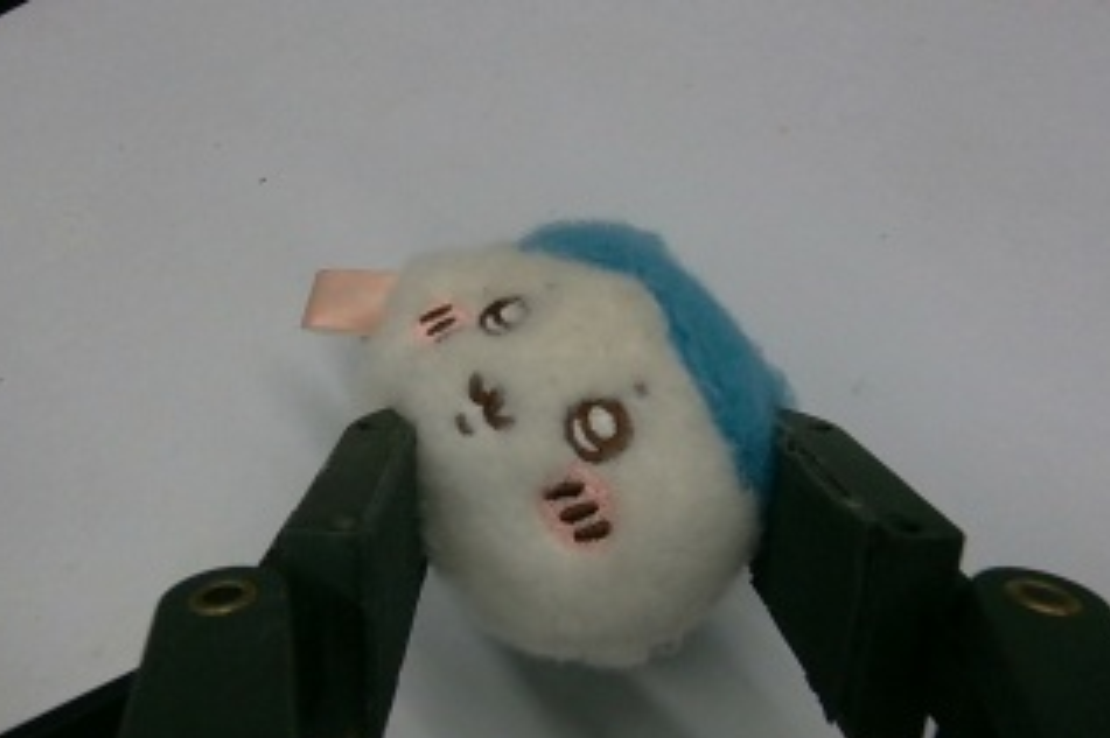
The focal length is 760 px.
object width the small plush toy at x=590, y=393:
3.8 centimeters
